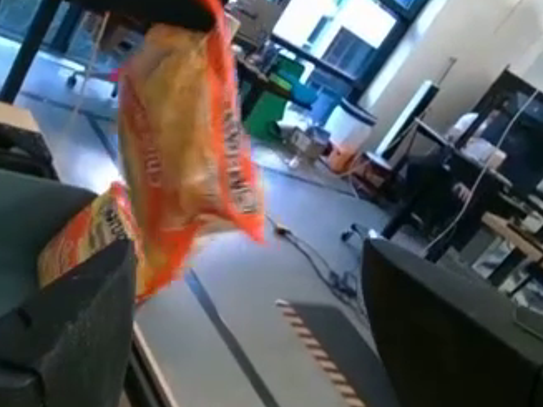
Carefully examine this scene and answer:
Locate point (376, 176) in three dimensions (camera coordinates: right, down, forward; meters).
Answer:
(1.019, -0.273, 5.514)

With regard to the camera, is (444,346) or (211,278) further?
(211,278)

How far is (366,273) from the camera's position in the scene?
11.0 centimetres

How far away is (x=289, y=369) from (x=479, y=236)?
1662 mm

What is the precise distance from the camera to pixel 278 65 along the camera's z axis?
3.169 metres

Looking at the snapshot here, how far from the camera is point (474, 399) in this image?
0.252ft

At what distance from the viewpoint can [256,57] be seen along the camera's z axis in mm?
2968

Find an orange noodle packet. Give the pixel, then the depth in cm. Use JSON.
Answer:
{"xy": [185, 142], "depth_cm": 26.9}

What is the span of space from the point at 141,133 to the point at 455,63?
5555 mm

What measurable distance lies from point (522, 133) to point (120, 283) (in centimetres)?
377.1

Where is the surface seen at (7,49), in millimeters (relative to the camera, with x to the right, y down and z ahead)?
(-1660, -969, 3153)

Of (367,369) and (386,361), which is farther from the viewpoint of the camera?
(367,369)

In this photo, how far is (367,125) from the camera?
536.7 cm

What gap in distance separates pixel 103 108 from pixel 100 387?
3482 millimetres

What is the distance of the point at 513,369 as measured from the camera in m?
0.069

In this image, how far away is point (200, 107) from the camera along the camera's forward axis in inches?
10.55

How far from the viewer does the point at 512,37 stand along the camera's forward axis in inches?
210.08
